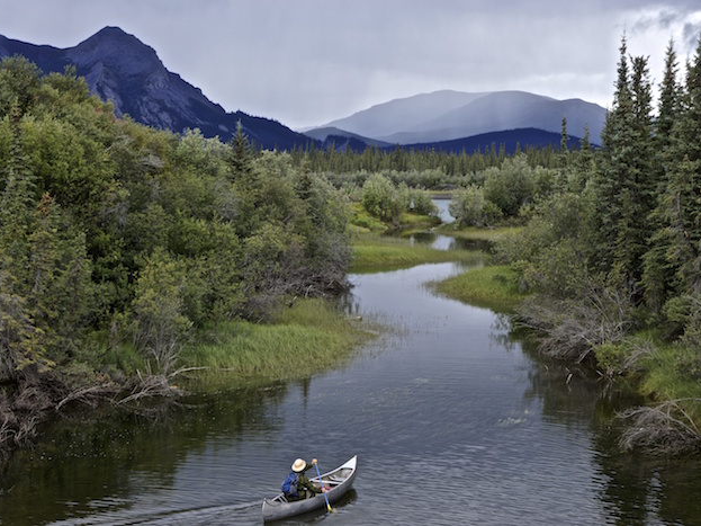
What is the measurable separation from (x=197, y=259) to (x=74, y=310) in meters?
11.3

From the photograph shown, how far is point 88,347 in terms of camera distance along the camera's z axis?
3417cm

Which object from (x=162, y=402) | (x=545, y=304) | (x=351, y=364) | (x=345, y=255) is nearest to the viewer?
(x=162, y=402)

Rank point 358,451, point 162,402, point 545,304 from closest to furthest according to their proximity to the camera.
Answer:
point 358,451, point 162,402, point 545,304

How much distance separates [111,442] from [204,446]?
14.3 feet

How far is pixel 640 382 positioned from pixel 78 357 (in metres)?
30.6

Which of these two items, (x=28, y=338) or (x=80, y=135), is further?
(x=80, y=135)

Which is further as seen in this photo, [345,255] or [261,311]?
[345,255]

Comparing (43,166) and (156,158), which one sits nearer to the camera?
(43,166)

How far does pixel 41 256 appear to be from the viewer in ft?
102

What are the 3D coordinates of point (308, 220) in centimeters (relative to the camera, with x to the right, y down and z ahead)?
(-421, -432, 6620)

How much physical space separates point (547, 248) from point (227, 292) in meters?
26.9

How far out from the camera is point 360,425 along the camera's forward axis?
31.3 m

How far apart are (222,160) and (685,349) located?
47696 mm

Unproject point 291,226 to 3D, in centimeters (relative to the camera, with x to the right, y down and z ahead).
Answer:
(-544, -334, 6087)

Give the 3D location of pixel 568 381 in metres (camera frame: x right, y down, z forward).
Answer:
(12.84, 6.95, 38.76)

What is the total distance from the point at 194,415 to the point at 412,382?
12471 mm

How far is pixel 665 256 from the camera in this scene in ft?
131

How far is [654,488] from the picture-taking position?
25.2 meters

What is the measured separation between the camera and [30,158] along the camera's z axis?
3786 centimetres

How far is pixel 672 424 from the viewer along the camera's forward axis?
97.4 feet

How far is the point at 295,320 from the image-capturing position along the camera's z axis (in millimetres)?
48326

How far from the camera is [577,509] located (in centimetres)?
2364
